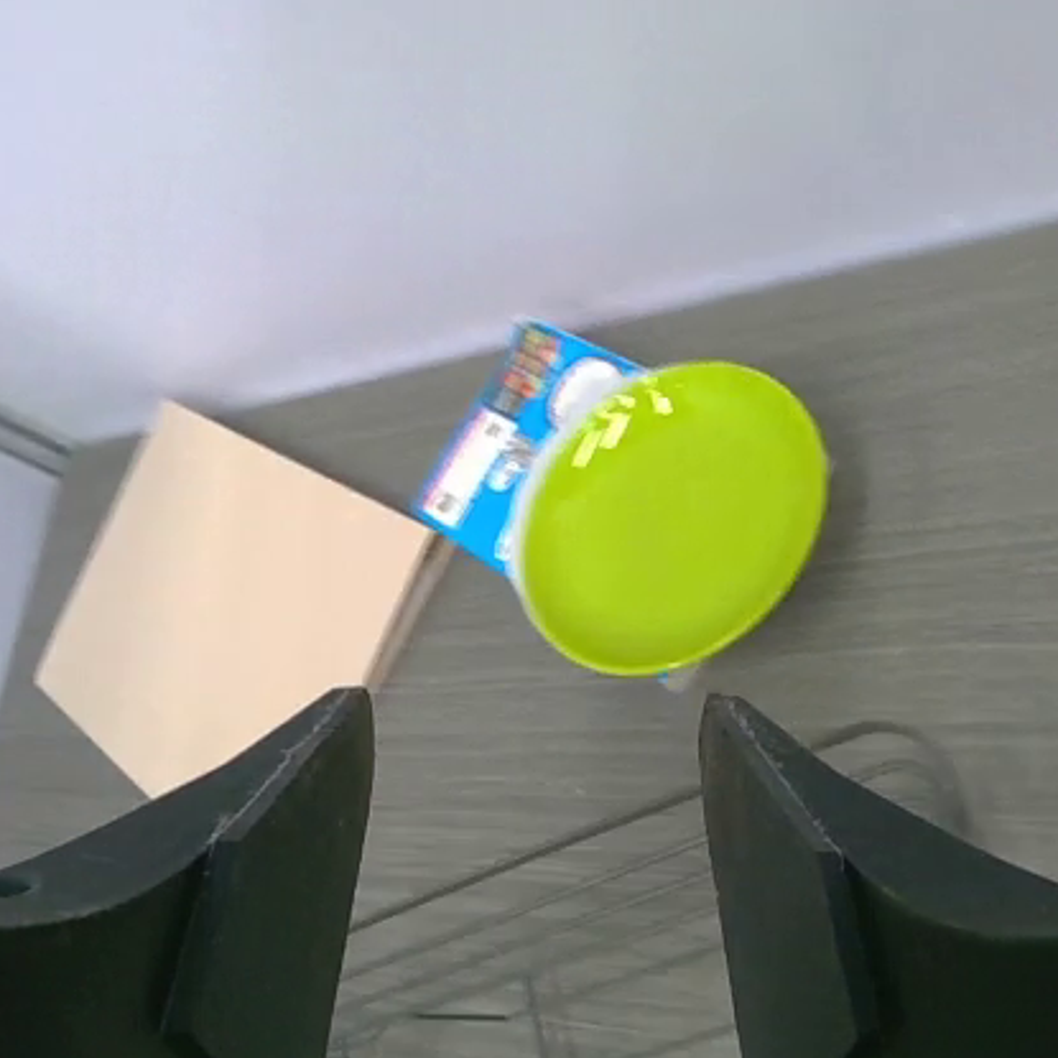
Edge to edge, the green plate spans 6 inches.
